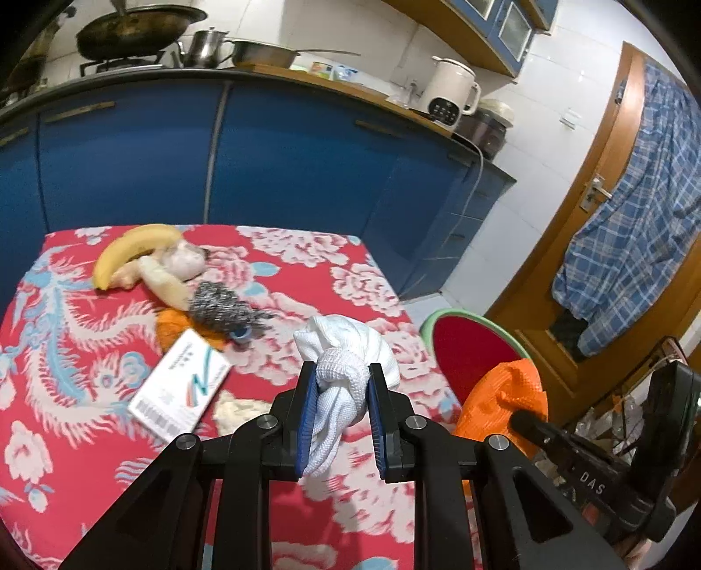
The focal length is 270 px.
The z-distance from the camera to point (459, 241) is 46.9in.
The distance of point (229, 190) from point (459, 241) is about 41.5in.
Checking point (229, 190) against point (294, 521), the farther from the camera turns out to be point (229, 190).
Between point (332, 141) and point (157, 411), the one lying at greater depth is point (332, 141).
Point (367, 254) lies at roughly 17.8in from the camera.
